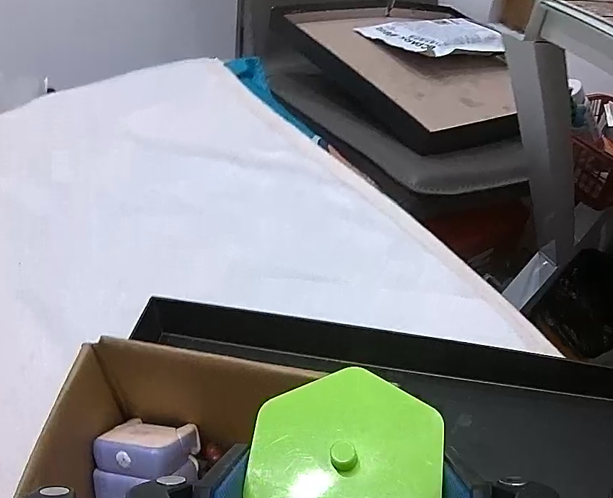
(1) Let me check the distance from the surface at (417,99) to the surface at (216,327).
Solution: Approx. 467 mm
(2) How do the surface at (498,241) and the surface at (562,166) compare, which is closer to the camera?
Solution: The surface at (562,166)
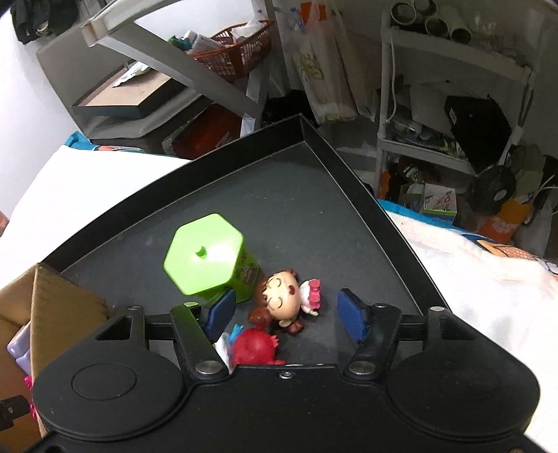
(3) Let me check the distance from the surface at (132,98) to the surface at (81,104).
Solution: Approx. 204 mm
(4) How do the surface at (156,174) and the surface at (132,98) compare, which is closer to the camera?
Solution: The surface at (156,174)
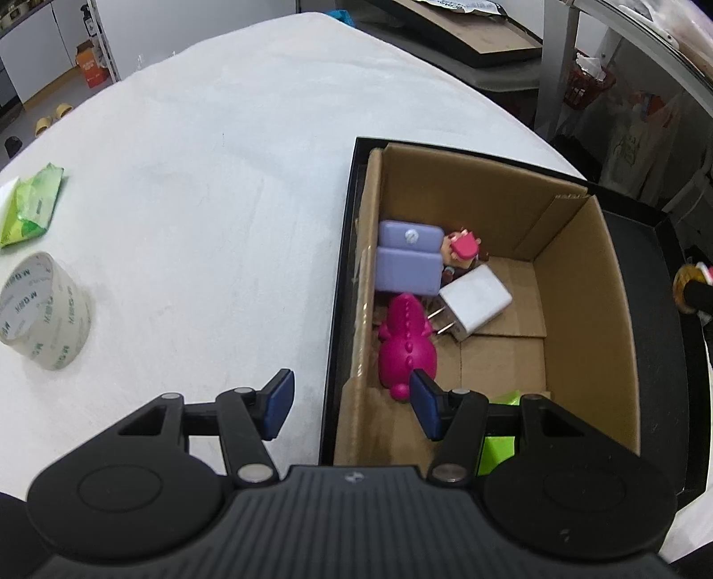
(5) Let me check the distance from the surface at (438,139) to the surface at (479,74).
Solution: Approx. 278 mm
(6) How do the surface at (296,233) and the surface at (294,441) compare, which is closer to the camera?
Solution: The surface at (294,441)
